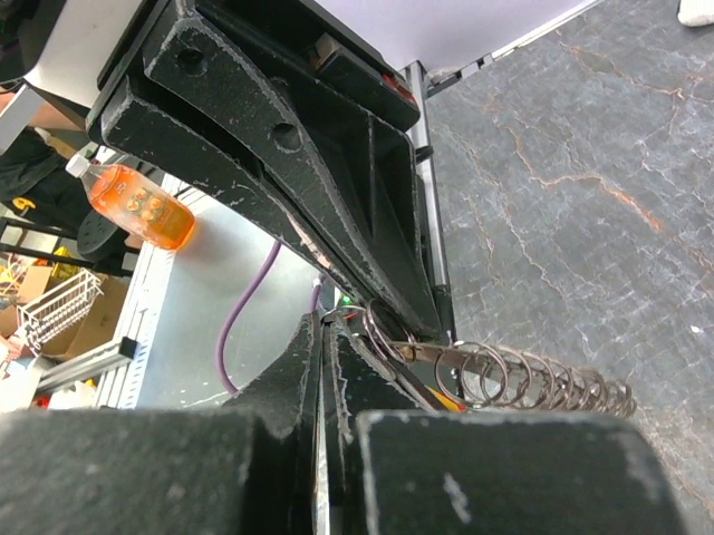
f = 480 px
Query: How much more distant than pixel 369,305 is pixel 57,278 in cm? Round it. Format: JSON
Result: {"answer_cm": 242}
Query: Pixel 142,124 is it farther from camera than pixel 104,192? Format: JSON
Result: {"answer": false}
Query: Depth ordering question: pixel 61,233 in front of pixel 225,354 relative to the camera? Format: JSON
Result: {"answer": false}
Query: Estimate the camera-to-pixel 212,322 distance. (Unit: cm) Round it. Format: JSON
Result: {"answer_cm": 63}
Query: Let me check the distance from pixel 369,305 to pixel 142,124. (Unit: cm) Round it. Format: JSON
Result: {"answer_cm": 9}
